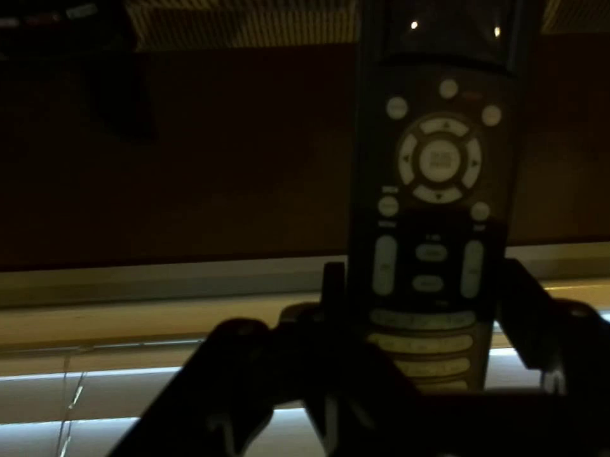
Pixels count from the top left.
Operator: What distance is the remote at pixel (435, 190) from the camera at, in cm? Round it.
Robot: about 13 centimeters
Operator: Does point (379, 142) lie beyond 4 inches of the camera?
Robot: yes
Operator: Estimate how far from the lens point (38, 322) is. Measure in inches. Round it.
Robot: about 17 inches
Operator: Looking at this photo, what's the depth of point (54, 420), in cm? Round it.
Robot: about 45 centimeters
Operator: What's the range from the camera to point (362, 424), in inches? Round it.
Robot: about 3 inches
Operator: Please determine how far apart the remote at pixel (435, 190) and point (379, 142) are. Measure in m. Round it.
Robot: about 0.02 meters
